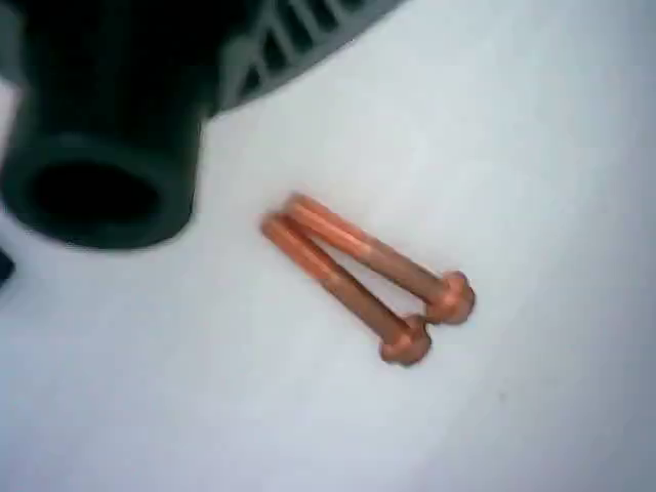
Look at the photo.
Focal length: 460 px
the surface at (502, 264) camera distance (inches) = 12.0
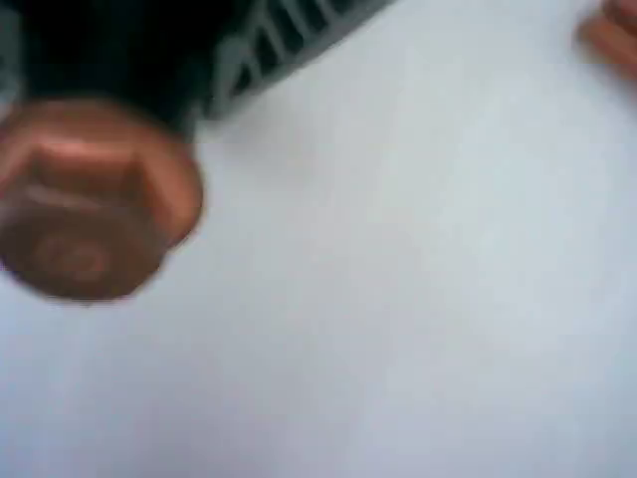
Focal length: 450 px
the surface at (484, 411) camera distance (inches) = 8.7
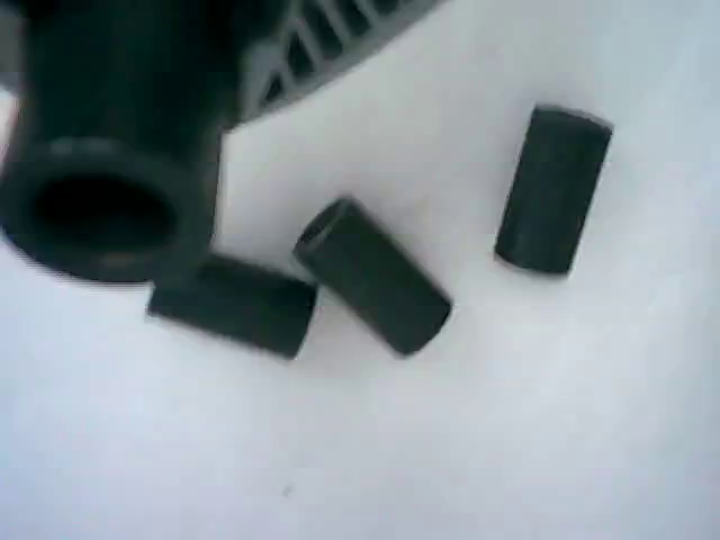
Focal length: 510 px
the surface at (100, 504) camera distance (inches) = 8.7
